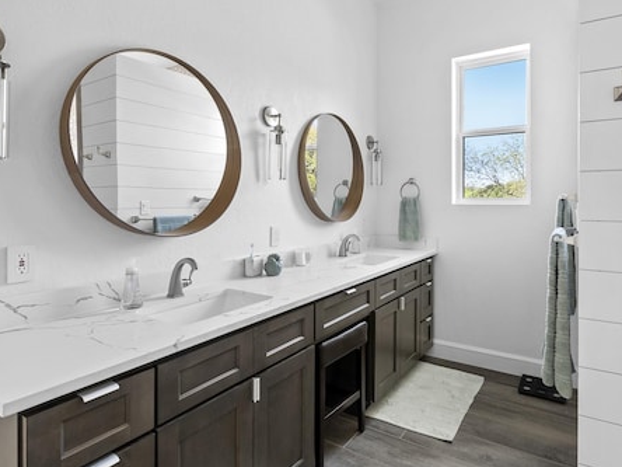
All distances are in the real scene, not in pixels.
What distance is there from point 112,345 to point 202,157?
106 centimetres

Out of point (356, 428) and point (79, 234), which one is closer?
point (79, 234)

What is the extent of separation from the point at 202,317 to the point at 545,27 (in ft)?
9.50

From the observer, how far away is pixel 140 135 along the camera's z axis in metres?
1.76

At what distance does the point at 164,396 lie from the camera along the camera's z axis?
1.21m

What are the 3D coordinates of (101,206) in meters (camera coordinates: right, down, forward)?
(-0.79, -0.11, 1.59)

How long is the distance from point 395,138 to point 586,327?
2363 millimetres

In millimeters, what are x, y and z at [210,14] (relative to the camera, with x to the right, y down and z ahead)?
(-500, -1110, 1989)

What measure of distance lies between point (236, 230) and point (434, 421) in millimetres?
1573

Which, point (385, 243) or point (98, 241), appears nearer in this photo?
point (98, 241)

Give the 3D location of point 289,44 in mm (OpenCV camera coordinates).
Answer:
(-131, -1207, 2471)

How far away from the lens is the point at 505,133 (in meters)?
2.89

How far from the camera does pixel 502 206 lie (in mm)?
2856

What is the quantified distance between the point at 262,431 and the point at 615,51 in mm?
1759

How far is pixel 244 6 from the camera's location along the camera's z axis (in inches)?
85.1

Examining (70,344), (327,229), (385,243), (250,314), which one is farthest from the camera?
(385,243)

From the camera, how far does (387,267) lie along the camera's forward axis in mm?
2436

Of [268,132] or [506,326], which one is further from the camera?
[506,326]

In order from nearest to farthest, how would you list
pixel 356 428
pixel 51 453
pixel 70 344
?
pixel 51 453, pixel 70 344, pixel 356 428

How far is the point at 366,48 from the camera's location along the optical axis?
3237 millimetres

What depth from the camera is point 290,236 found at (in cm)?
255

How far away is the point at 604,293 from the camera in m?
1.20

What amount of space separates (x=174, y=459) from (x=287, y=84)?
2028 mm
